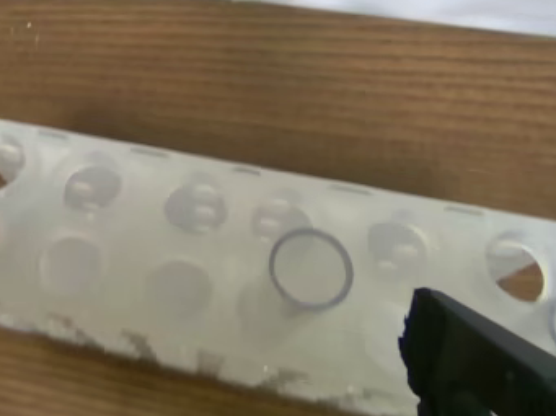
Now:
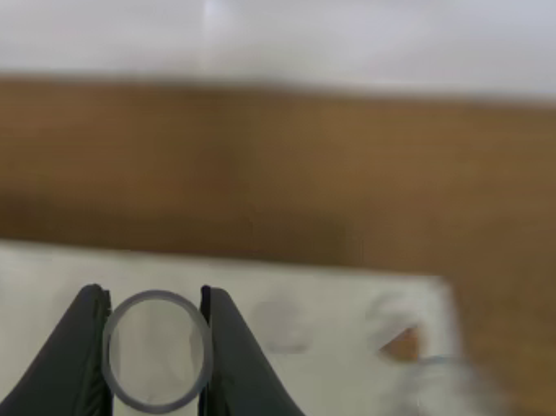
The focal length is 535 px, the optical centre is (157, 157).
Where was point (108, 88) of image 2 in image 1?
[206, 8]
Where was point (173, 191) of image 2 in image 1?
[267, 108]
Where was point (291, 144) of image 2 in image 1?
[384, 70]
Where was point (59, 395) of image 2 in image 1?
on the gripper
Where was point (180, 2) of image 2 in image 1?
out of view
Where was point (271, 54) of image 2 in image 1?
out of view
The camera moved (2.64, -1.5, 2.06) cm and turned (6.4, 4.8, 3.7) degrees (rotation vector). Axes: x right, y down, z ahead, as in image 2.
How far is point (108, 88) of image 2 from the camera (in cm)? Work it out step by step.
In image 1: (206, 8)
Lens distortion: small
Corrected for the turn = (206, 8) rotated by (-6.4, -4.8, -3.7) degrees = (153, 70)
Shift in x = 153 - 108 = 45 px
Pixels from centre = 153 - 157 = -4 px
Depth = (focal length * move right - pixels from centre * move ahead) / shift = (535 * 2.64 - (-4) * 2.06) / 45 = (1412.4 - (-8.24)) / 45 = 1420.64 / 45 = 31.6 cm
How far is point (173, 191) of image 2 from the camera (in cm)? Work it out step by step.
In image 1: (267, 108)
Lens distortion: small
Corrected for the turn = (267, 108) rotated by (-6.4, -4.8, -3.7) degrees = (219, 163)
Shift in x = 219 - 173 = 46 px
Pixels from centre = 219 - 157 = 62 px
Depth = (focal length * move right - pixels from centre * move ahead) / shift = (535 * 2.64 - 62 * 2.06) / 46 = (1412.4 - 127.72) / 46 = 1284.68 / 46 = 27.9 cm
